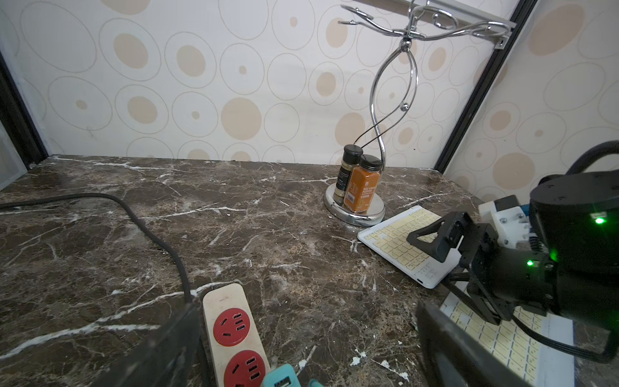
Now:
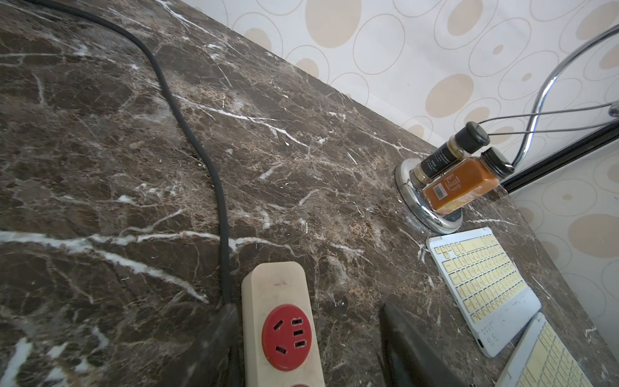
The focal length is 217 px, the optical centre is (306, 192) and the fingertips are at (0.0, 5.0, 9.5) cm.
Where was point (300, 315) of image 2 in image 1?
[239, 311]
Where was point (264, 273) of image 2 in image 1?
[212, 296]
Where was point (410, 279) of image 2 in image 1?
[344, 267]
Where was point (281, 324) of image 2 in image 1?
[225, 320]
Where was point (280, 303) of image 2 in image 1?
[224, 309]
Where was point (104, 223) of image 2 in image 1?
[104, 310]
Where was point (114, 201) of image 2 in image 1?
[109, 295]
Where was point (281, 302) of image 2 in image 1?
[225, 309]
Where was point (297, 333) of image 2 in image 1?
[238, 322]
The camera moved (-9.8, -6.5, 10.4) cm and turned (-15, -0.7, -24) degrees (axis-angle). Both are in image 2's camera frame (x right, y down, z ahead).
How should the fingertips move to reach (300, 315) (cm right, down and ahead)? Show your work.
Match in image 1: (239, 311)
Lens distortion: small
Without the rotation = (239, 311) rotated by (15, 0.7, 24) degrees = (219, 214)
Shift in y = 214 - 315 = -101 px
Pixels from centre = 214 - 192 = 22 px
Depth = (focal length × move down - pixels from centre × move ahead) / shift = (217 × (-6.5) - 22 × 10.4) / (-101) = (-1410.5 - 228.8) / (-101) = -1639.3 / (-101) = 16.2 cm
Right of the camera ≈ -0.5 cm
Down from the camera ≈ 8.6 cm
Offset = (right, down, depth) - fingertips = (-0.5, 8.6, 16.2) - (0.0, 5.0, 9.5) = (-0.5, 3.6, 6.7) cm
If I closed now, would that point be between the fingertips? no
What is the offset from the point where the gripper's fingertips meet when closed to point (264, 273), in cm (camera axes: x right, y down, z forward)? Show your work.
Match in image 1: (212, 296)
Lens distortion: small
Without the rotation = (212, 296) rotated by (15, 0.7, 24) degrees = (200, 192)
Shift in y = 192 - 273 = -81 px
Pixels from centre = 192 - 192 = 0 px
Depth = (focal length × move down - pixels from centre × move ahead) / shift = (217 × (-6.5) - 0 × 10.4) / (-81) = (-1410.5 - 0) / (-81) = -1410.5 / (-81) = 17.4 cm
Right of the camera ≈ -3.4 cm
Down from the camera ≈ 6.1 cm
Offset = (right, down, depth) - fingertips = (-3.4, 6.1, 17.4) - (0.0, 5.0, 9.5) = (-3.4, 1.1, 7.9) cm
If I closed now, would that point be between the fingertips? no
